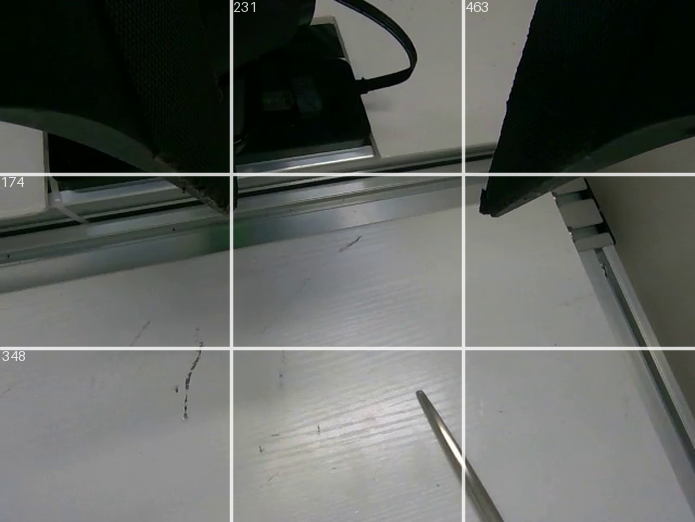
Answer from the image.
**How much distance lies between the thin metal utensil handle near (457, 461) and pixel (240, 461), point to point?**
11.8 cm

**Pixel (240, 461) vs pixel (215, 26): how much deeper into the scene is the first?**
6.3 cm

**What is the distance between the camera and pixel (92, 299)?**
23.8 cm

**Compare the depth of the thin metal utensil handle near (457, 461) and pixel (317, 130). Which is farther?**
pixel (317, 130)

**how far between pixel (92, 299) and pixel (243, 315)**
8.5 cm

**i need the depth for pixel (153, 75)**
8.6 cm

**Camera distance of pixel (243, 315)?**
24.8 cm

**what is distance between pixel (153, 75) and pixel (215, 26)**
8.8 cm

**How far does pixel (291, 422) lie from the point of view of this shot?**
23.2 cm

